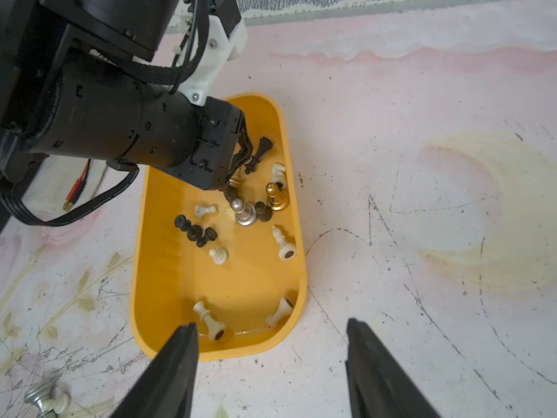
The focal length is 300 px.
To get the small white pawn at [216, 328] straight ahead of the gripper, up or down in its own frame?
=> Down
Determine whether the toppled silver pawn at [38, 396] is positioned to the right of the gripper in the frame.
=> No
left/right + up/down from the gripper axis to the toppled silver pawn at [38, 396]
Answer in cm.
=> Left 23.6 centimetres, down 24.4 centimetres
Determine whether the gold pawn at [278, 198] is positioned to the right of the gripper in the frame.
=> Yes
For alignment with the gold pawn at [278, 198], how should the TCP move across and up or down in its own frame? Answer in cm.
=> Right 1.1 centimetres, down 8.6 centimetres
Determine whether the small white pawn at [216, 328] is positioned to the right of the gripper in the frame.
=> No
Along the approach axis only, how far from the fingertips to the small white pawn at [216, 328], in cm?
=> 13.1 centimetres
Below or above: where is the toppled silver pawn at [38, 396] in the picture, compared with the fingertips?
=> Below
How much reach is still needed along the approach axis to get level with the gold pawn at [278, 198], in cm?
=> 21.9 centimetres
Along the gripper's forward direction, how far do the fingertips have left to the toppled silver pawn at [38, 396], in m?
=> 0.112 metres
